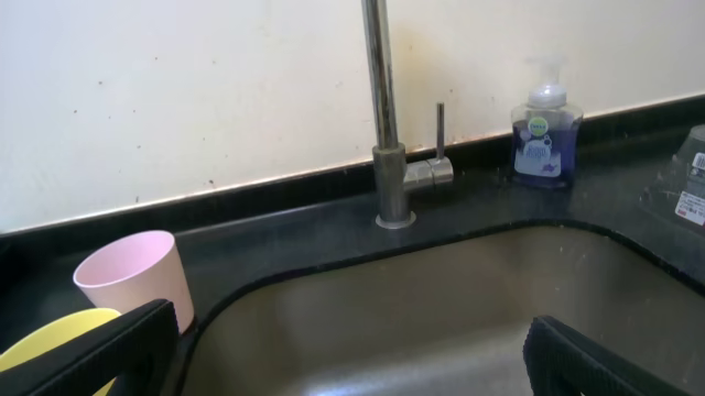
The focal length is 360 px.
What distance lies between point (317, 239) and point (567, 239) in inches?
8.50

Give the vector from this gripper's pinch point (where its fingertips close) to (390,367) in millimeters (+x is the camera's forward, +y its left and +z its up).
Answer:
(190, -30, -104)

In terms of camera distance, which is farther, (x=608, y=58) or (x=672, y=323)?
(x=608, y=58)

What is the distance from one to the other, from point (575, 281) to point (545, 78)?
18.3 centimetres

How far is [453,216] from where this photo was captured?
327mm

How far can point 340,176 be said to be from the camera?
0.368 metres

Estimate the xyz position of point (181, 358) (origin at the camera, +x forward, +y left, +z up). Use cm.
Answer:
(24.0, 11.5, -10.5)

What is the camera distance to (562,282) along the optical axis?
0.307 metres

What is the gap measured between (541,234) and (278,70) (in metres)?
0.278

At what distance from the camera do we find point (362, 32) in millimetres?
329

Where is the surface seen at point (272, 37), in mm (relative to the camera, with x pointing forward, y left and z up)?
(323, 72, 148)

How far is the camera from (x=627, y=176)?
1.110 feet

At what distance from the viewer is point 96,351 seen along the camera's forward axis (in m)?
0.067

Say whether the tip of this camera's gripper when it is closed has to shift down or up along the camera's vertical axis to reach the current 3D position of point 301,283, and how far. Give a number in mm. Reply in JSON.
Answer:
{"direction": "down", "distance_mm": 38}

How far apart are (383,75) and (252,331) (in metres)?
0.233

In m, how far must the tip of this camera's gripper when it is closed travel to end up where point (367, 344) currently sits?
0.227

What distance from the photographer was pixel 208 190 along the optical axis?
371 mm

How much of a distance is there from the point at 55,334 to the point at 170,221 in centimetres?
15.0

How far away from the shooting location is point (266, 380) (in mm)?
275

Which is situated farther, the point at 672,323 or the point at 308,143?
the point at 308,143

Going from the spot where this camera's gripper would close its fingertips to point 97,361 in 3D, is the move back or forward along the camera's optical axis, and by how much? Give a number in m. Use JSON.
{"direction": "back", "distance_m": 0.030}

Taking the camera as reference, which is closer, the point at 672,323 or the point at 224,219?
the point at 672,323

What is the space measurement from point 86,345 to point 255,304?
23.6 centimetres

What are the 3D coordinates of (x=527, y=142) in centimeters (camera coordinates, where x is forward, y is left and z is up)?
(34.0, -16.5, 5.7)

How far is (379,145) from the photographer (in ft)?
1.021
